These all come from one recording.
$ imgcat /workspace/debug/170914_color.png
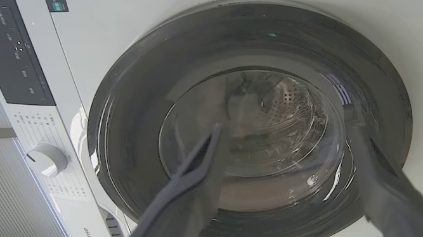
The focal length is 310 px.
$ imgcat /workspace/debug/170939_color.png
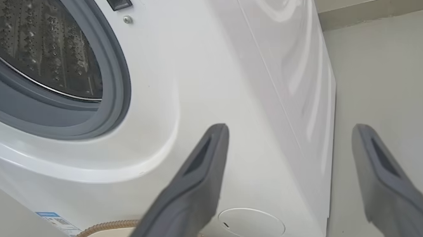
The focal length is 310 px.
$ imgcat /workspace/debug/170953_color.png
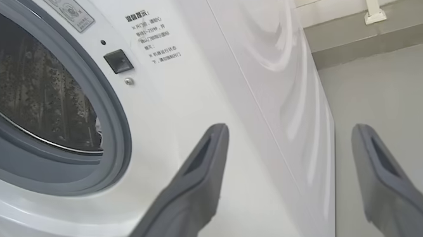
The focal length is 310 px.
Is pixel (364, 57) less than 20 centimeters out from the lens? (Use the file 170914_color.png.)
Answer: no
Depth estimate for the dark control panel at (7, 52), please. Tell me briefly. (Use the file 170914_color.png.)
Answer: In camera coordinates, the dark control panel at (7, 52) has a depth of 42.9 centimeters.
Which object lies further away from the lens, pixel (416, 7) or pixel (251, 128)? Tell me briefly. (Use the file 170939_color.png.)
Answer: Of pixel (416, 7) and pixel (251, 128), the one farther from the camera is pixel (416, 7).
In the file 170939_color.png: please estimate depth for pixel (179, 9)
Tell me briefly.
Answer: In camera coordinates, pixel (179, 9) has a depth of 24.8 centimeters.
